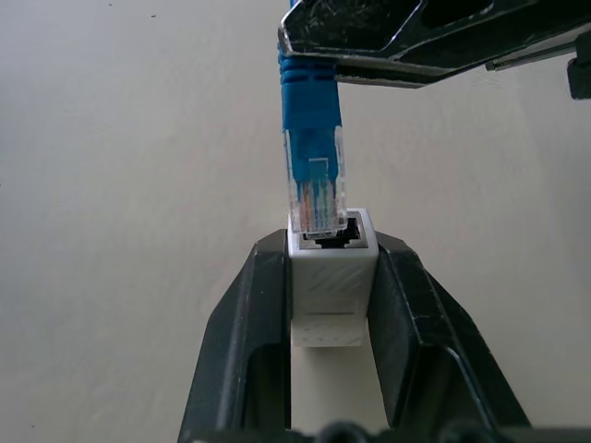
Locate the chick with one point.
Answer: not visible
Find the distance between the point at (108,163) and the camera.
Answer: 5.0 inches
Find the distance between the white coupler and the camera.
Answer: 3.2 inches
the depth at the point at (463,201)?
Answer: 5.4 inches
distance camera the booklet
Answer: no booklet visible
